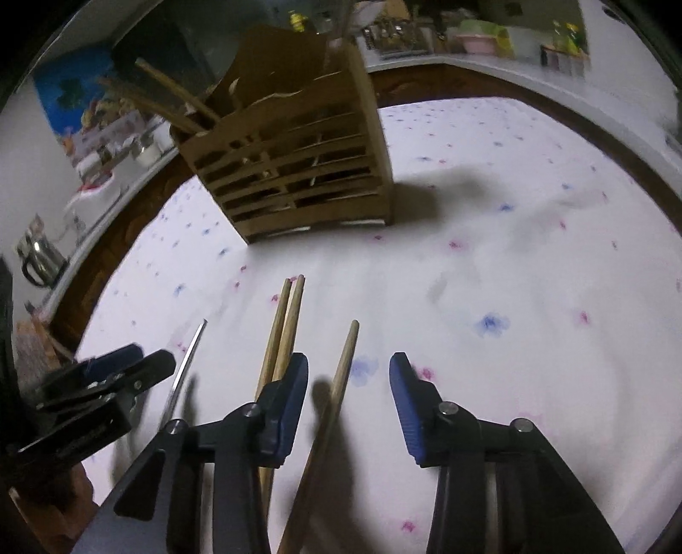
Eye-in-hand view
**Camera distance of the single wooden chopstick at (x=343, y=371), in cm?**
13.2 cm

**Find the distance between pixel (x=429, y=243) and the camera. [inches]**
6.6 in

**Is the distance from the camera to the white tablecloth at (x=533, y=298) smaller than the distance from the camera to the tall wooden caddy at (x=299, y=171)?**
yes

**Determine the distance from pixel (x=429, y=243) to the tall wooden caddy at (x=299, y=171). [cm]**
10.3 cm

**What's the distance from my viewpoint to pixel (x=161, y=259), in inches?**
11.5 in

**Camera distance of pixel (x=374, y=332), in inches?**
5.6 in

